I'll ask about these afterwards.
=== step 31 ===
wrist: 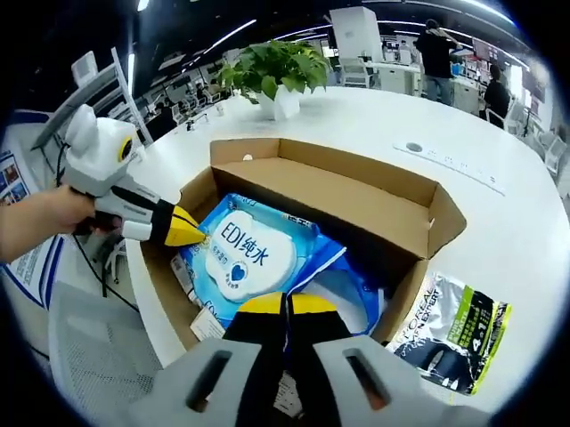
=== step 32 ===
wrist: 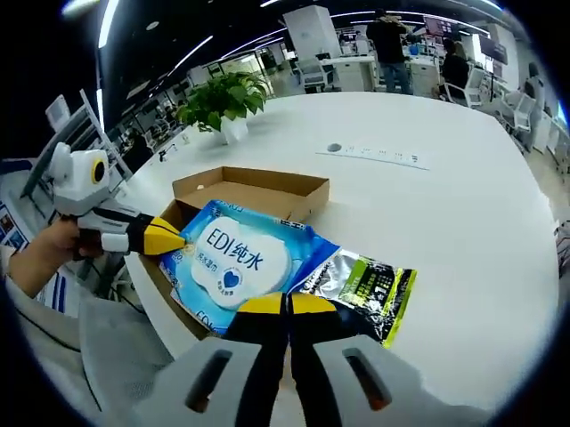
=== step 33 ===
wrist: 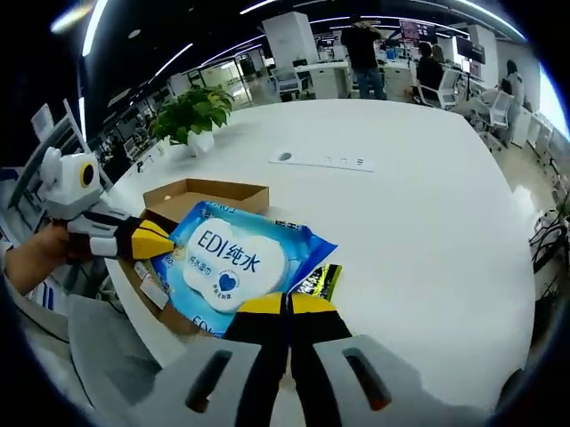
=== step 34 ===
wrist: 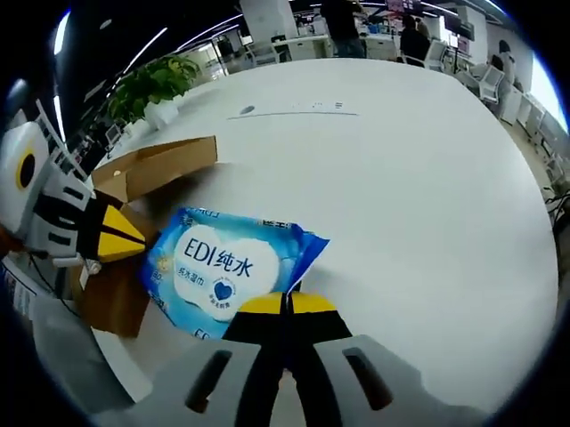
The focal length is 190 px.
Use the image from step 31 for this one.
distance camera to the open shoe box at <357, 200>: 0.19 metres
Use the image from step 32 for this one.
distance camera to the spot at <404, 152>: 0.37 metres
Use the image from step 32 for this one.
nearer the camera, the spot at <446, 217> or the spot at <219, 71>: The spot at <446, 217>
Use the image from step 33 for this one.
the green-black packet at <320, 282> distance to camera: 0.26 metres
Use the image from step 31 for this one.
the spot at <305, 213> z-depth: 0.17 metres
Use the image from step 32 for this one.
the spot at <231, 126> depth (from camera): 0.67 metres
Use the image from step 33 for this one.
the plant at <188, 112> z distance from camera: 0.58 metres
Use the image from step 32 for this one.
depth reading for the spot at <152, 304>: 0.30 metres
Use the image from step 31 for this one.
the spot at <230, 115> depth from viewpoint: 0.89 metres
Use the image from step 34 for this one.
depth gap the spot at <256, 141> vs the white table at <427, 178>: 0.12 metres
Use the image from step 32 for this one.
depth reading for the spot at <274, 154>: 0.54 metres
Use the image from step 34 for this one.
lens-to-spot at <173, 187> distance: 0.28 metres
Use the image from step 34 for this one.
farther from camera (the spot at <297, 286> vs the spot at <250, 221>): The spot at <250, 221>
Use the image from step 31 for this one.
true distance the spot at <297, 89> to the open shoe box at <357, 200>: 0.48 metres
